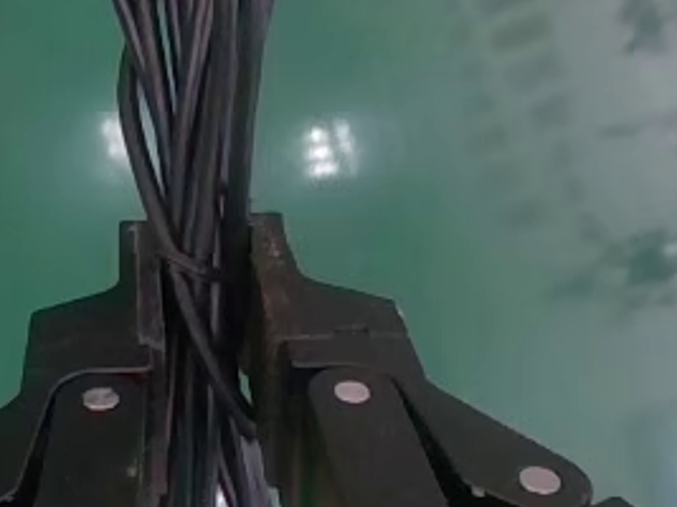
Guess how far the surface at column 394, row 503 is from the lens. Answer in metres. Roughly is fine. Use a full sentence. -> Along the camera's viewing axis, the surface at column 394, row 503 is 0.10 meters out.
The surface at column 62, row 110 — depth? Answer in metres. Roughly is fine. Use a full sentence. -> The estimated depth of the surface at column 62, row 110 from the camera is 0.81 meters.
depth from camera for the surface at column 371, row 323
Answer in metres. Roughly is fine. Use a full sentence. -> The depth at the surface at column 371, row 323 is 0.13 meters.
